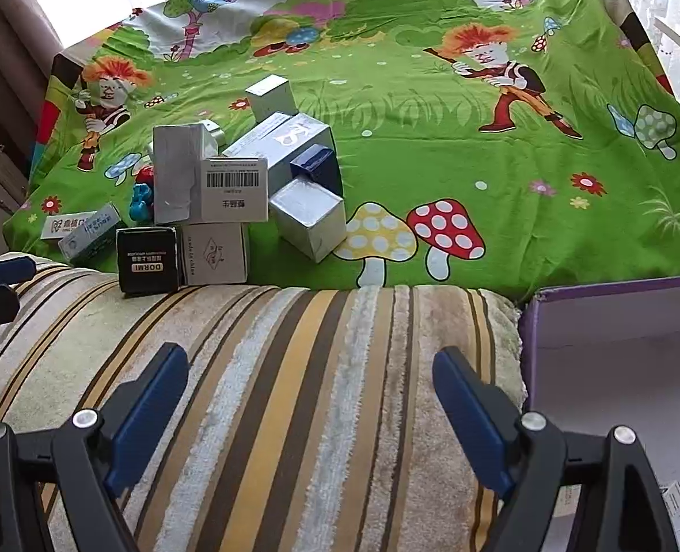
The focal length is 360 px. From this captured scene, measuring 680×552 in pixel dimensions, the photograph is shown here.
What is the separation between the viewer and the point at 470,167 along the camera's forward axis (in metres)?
0.280

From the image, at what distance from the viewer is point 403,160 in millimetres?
297

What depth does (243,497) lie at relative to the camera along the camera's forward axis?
0.328 ft

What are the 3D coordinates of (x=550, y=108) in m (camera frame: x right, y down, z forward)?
(0.241, -0.180, 0.314)

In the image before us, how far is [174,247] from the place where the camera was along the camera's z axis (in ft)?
0.630

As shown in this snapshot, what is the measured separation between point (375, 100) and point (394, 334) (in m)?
0.291

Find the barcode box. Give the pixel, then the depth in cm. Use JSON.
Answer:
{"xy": [234, 188], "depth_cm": 19.5}

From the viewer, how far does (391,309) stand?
0.174 m

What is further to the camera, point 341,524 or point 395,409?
point 395,409

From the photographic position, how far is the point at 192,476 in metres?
0.103

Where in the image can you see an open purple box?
[652, 381]

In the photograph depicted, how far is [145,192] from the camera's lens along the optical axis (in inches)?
11.67

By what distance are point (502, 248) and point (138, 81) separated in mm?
600

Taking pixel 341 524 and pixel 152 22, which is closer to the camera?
pixel 341 524

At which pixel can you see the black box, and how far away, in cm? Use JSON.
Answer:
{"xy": [149, 260], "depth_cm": 18.7}

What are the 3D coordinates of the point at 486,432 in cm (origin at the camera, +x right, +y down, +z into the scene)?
(3.6, 3.9, 7.6)

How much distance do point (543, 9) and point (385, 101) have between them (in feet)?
0.960

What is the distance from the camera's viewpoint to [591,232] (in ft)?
0.724

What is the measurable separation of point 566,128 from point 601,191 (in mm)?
96

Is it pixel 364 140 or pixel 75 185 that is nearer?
pixel 364 140
